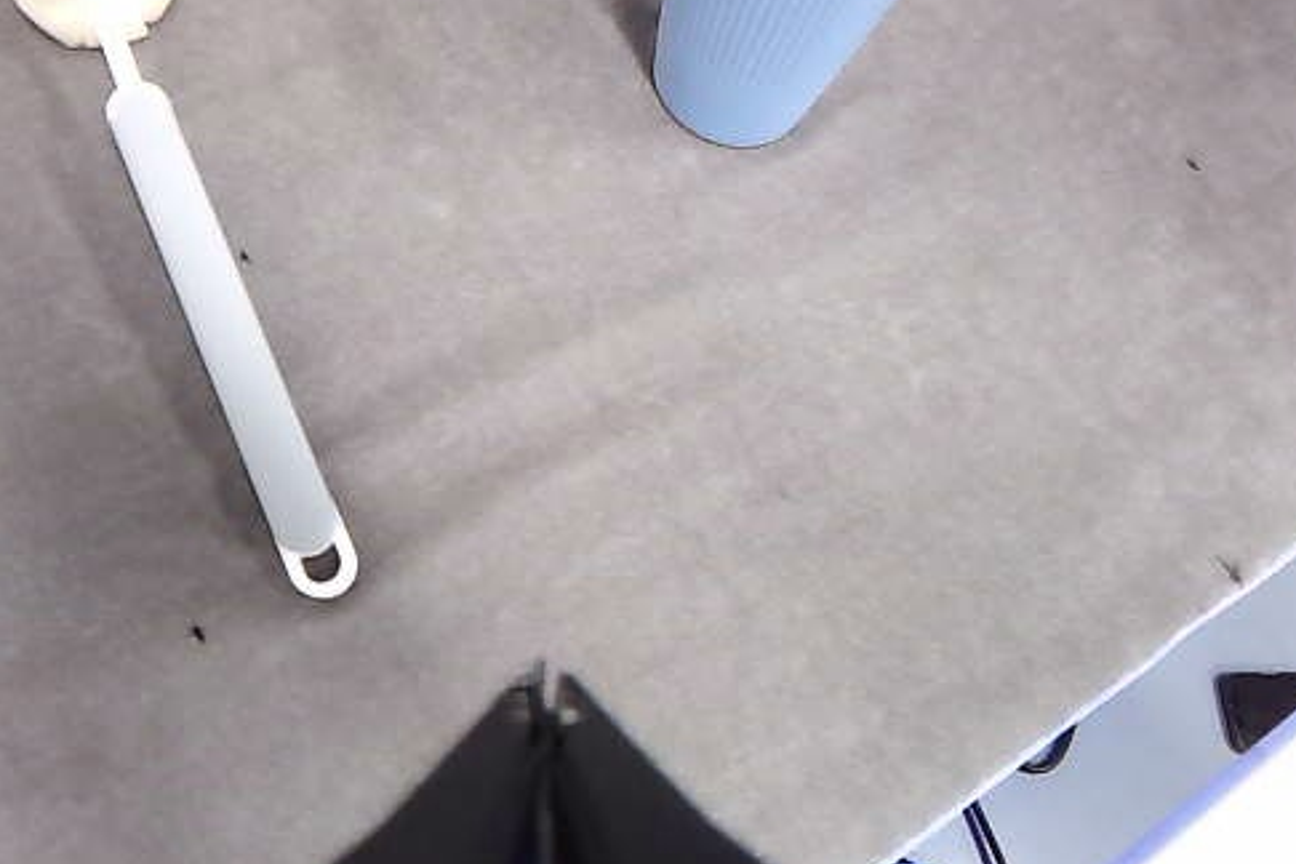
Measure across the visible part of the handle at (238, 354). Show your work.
Real span: about 17.0 cm
Edges: (130, 84), (335, 596)
Span in the image = sqrt((335 - 130)^2 + (596 - 84)^2) = 552 px
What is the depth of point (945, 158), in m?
0.441
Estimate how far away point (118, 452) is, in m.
0.348
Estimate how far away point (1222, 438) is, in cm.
40.9
